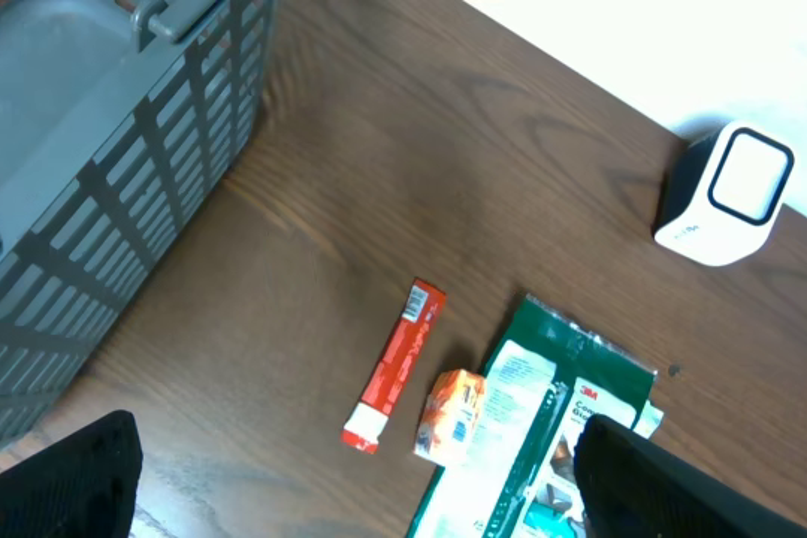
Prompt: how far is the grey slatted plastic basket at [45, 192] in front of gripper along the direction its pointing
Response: 10.7 cm

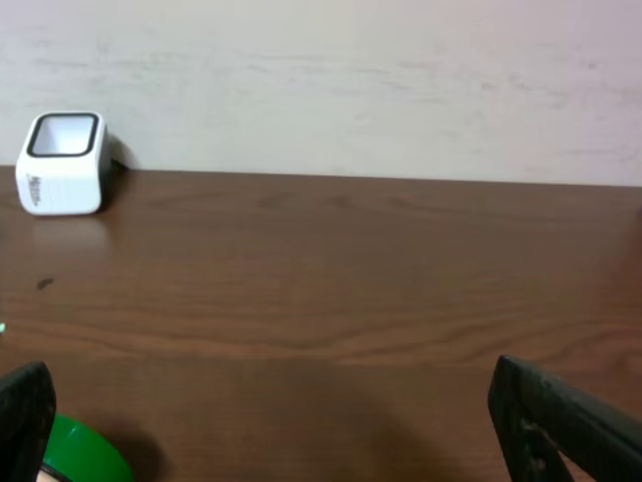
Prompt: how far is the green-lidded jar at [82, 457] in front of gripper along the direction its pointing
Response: 6.1 cm

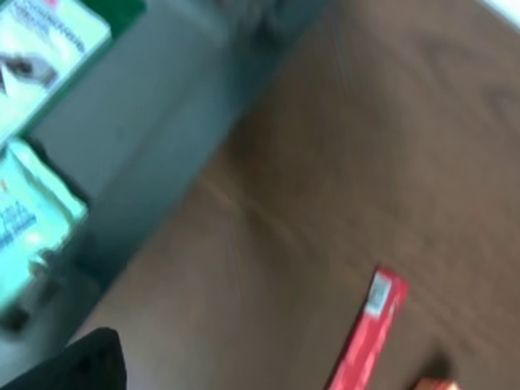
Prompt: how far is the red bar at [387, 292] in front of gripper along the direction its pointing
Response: 28.6 cm

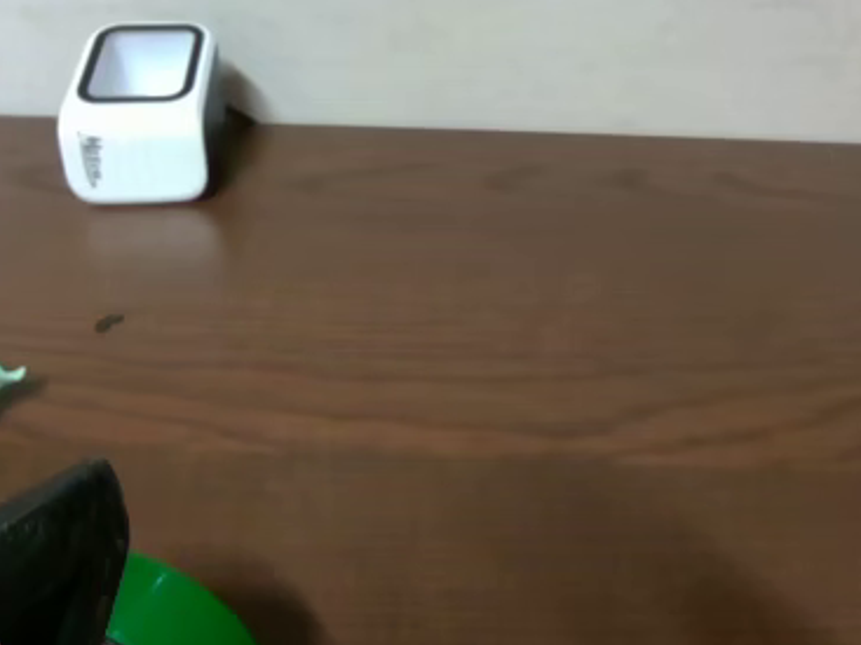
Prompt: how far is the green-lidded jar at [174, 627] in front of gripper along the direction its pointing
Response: 6.1 cm

